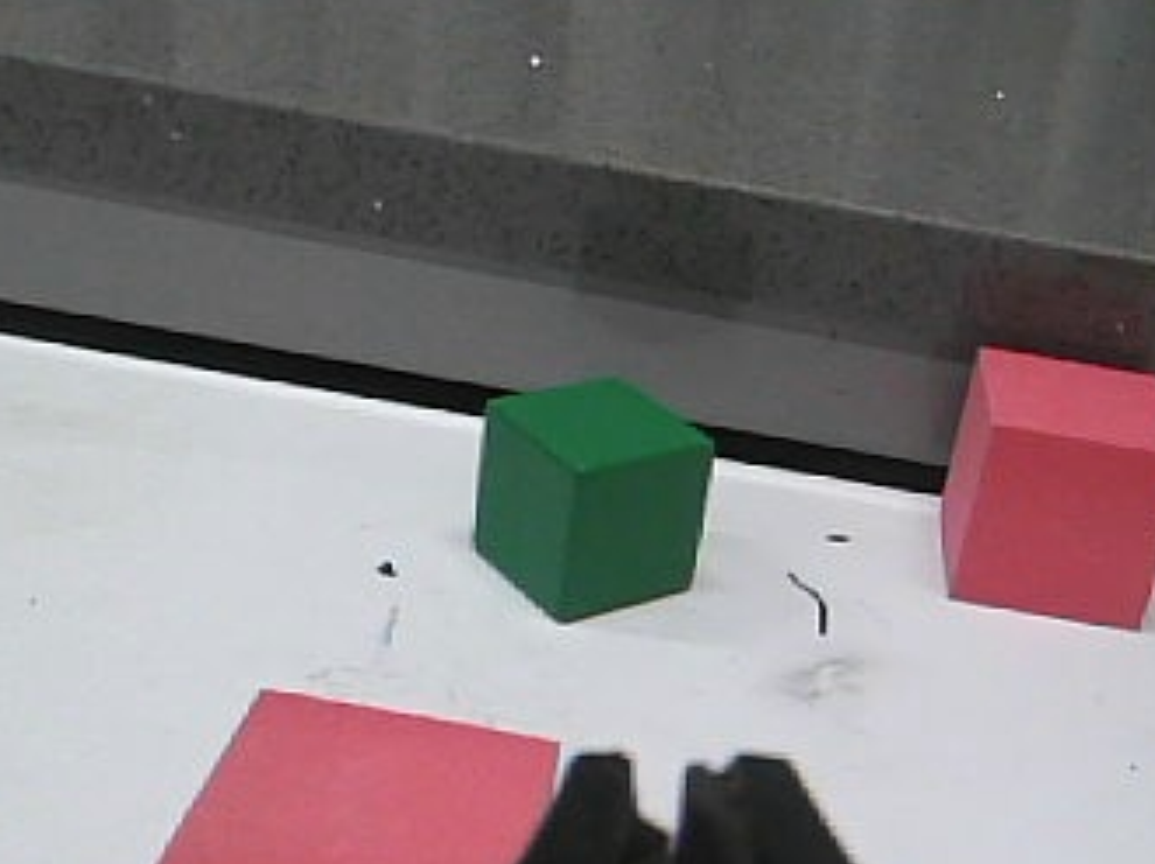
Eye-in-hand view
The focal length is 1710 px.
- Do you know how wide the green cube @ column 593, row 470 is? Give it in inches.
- 2.5 inches or so.
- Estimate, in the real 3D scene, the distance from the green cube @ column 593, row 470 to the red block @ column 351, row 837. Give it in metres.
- Straight line: 0.182 metres.
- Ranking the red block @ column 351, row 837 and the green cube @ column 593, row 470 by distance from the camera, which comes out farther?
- The farther one is the green cube.
